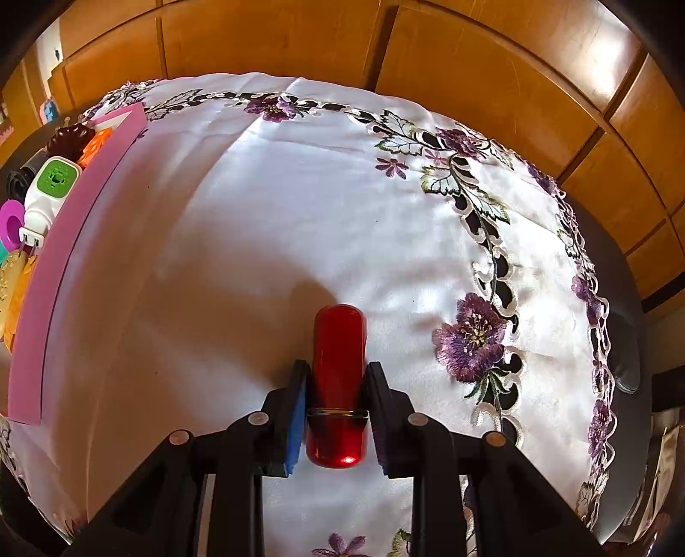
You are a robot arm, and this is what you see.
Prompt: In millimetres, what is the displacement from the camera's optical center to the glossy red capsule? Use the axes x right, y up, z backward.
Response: (0, -48, -101)

